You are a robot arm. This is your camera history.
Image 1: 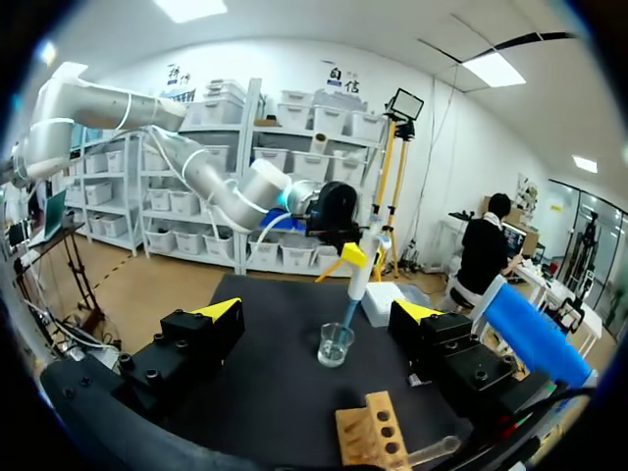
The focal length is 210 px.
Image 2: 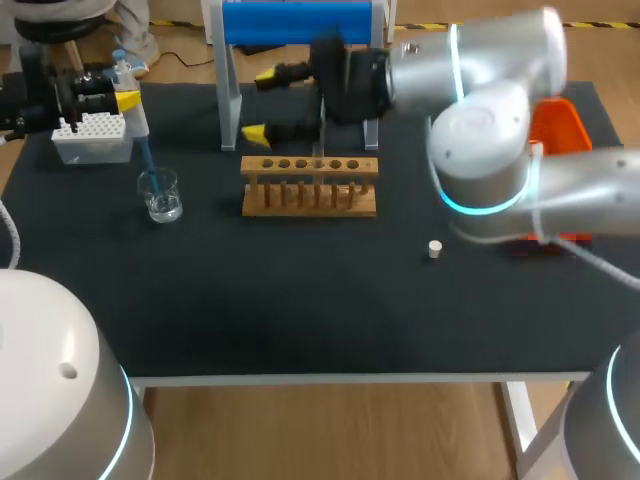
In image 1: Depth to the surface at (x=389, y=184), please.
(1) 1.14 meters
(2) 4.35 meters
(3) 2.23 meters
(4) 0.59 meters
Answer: 3
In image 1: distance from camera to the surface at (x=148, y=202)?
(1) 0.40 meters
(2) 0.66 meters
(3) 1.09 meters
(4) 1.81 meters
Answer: 4
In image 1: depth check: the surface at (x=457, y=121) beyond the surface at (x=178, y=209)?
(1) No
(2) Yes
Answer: 2
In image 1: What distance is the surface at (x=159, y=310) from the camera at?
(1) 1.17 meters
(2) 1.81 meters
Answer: 1
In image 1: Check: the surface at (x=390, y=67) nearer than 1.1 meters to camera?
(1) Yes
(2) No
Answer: 2
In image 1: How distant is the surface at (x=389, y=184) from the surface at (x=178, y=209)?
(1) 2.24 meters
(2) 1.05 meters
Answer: 1
